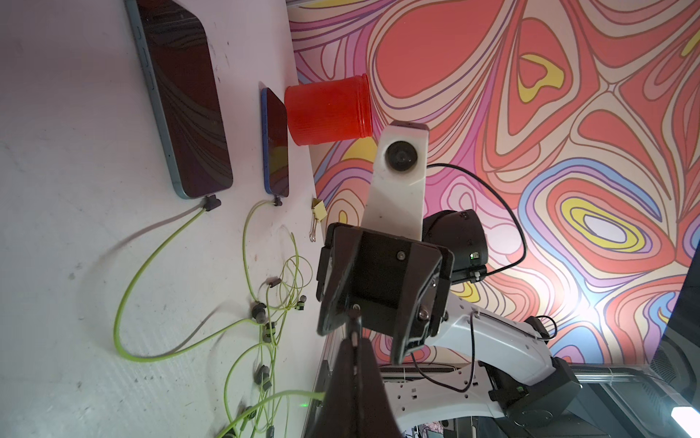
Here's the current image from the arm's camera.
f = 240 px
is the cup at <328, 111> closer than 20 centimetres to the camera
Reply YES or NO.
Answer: NO.
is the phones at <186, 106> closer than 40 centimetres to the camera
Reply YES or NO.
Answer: YES.
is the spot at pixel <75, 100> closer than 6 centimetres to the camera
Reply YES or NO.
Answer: NO.
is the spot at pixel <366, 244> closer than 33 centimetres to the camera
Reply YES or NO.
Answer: YES.
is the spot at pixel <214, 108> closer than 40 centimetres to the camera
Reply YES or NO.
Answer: YES.
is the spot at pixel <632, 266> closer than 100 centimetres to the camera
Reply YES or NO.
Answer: YES.
